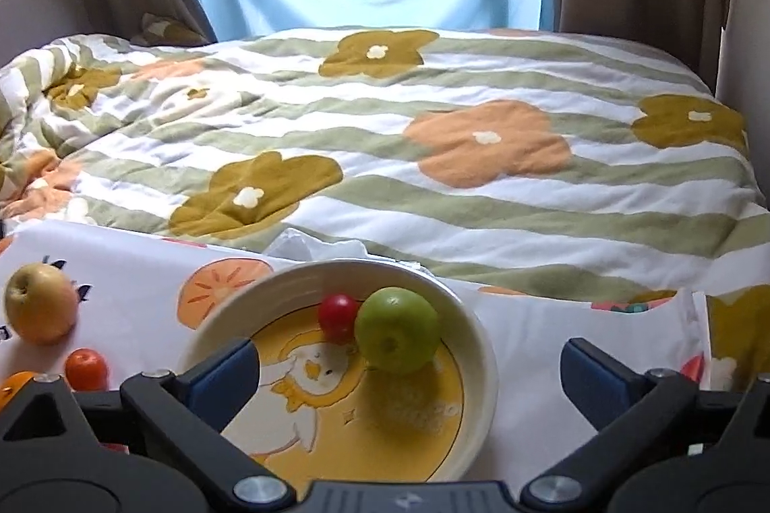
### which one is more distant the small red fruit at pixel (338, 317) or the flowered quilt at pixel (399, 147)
The flowered quilt.

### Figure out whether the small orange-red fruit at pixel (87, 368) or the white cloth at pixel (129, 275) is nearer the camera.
The small orange-red fruit.

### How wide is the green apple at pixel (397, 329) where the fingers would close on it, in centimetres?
5.3 centimetres.

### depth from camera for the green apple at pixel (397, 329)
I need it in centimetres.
28.9 centimetres.

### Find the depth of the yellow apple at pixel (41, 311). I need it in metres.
0.336 metres.

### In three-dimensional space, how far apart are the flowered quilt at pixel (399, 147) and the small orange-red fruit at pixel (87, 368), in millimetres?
641 millimetres.

